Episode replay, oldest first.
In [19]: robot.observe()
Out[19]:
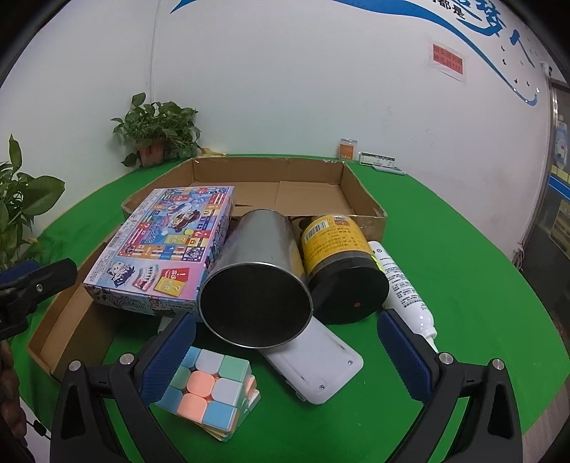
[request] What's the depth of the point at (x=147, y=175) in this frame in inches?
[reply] 33.7 in, roughly.
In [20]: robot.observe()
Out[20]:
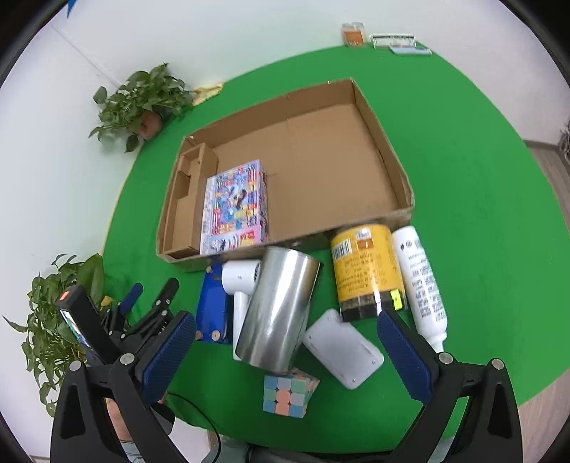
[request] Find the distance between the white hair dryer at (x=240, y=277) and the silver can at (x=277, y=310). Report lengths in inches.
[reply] Straight line: 3.8 in.
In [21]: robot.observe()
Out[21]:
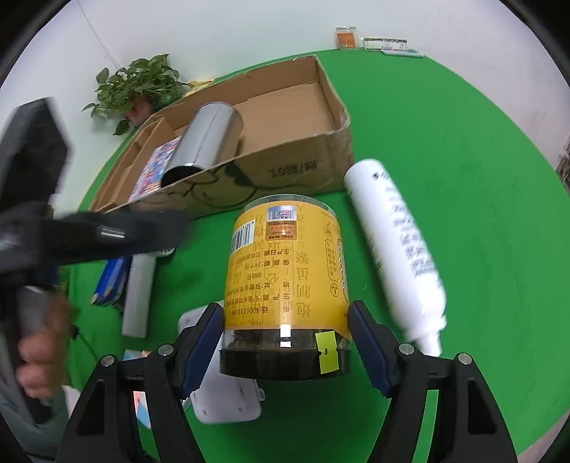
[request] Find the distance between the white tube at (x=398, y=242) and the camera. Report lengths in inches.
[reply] About 5.8 in.
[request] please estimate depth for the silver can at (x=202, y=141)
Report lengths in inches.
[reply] About 8.9 in from the camera.
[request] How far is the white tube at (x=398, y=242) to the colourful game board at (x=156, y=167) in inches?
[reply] I get 15.1 in.
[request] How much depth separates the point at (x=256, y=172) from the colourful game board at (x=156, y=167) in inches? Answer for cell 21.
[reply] Approximately 4.4 in.
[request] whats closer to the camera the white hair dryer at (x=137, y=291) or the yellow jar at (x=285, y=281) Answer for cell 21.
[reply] Pretty sure it's the yellow jar.
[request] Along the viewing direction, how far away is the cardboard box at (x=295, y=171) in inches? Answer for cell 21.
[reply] Maybe 8.4 in.
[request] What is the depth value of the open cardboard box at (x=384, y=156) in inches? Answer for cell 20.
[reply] That's 13.8 in.
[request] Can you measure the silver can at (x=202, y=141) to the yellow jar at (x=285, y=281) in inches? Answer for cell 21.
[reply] Straight line: 8.4 in.
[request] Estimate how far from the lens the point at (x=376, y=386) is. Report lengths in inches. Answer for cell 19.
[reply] Somewhere near 7.6 in.
